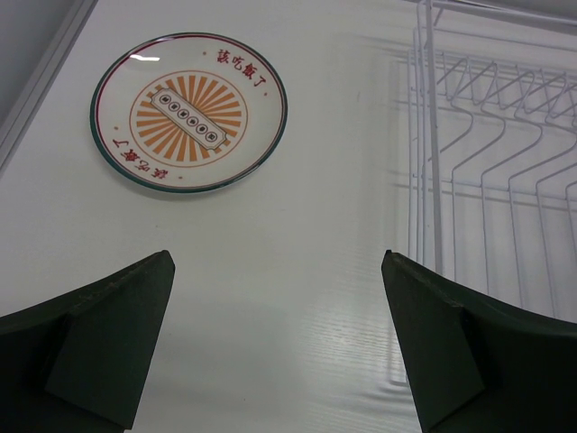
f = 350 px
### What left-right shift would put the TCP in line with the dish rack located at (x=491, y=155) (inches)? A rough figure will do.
right by 9 inches

